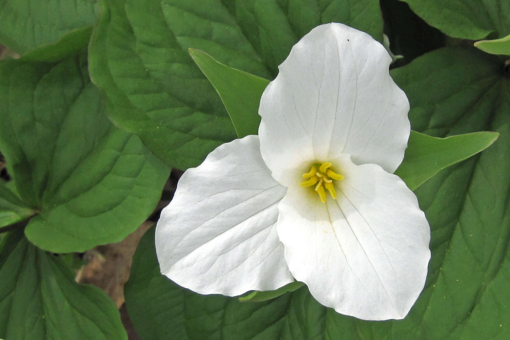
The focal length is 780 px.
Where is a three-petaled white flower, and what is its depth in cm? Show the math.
Pixel: (309, 189)
Edge pixels: (238, 294), (390, 57)
Size in the image = sqrt((390 - 238)^2 + (294 - 57)^2) = 282 px
Physical size: about 9.1 cm
Distance from the camera = focal length * physical size / size in the image = 780 * 9.1 / 282 = 25.2 cm
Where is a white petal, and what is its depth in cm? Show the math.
Pixel: (333, 105)
Edge pixels: (264, 157), (391, 60)
Size in the image = sqrt((391 - 264)^2 + (157 - 60)^2) = 160 px
Physical size: about 4.9 cm
Distance from the camera = focal length * physical size / size in the image = 780 * 4.9 / 160 = 23.9 cm
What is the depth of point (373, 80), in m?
0.236
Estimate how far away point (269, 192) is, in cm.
26.2
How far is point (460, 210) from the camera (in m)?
0.315
